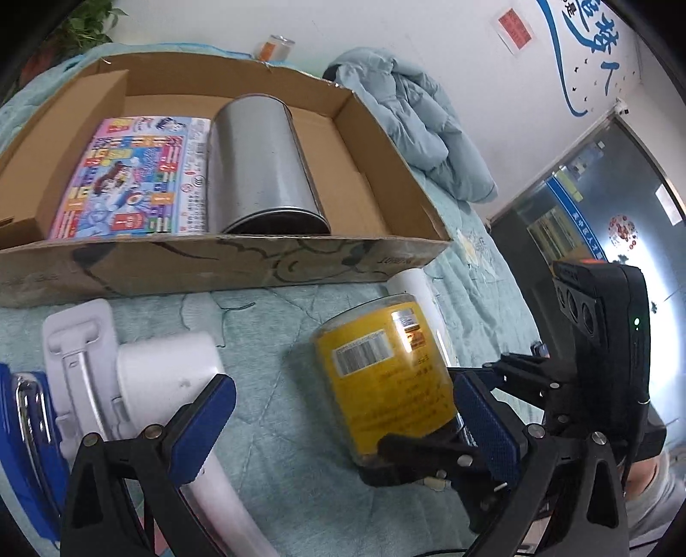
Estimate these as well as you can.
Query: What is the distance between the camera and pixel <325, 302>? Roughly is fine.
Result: 24 centimeters.
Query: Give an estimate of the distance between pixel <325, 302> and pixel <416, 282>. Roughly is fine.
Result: 10 centimeters.
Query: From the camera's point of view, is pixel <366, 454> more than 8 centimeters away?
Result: Yep.
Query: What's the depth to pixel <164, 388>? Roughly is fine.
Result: 10 centimeters.
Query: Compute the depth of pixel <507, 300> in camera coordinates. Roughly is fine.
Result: 48 centimeters.
